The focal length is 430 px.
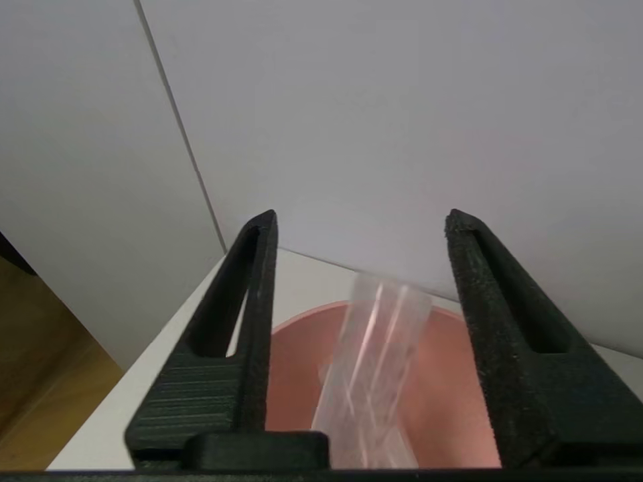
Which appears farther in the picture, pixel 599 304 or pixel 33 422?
pixel 33 422

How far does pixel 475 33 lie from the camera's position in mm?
171

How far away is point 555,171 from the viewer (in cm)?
19.7

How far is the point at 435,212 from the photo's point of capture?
247mm

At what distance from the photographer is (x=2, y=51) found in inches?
11.74

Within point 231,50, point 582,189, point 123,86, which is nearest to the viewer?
point 582,189

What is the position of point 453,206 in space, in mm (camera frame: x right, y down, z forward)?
(73, -19, 238)

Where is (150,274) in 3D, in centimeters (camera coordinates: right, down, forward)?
(-18.7, 3.6, 47.5)

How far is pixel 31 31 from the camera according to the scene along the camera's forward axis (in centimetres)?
27.3

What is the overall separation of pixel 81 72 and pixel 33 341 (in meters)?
1.330

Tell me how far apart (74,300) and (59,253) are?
155mm

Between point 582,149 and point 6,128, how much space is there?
434mm

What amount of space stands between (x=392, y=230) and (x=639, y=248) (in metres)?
0.129

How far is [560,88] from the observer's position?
0.563 feet

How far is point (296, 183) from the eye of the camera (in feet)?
0.908

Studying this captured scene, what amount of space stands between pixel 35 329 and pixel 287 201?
1.403m

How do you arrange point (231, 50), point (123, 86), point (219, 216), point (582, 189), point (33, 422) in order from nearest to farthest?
point (582, 189)
point (231, 50)
point (123, 86)
point (219, 216)
point (33, 422)

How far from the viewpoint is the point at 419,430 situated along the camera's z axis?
0.736 ft

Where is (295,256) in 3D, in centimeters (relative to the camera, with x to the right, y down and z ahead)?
(-2.0, 1.2, 33.6)

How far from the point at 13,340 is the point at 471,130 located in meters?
1.565

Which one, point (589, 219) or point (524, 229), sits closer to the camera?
point (589, 219)

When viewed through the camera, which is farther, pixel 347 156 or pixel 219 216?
pixel 219 216

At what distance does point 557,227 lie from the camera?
219 mm
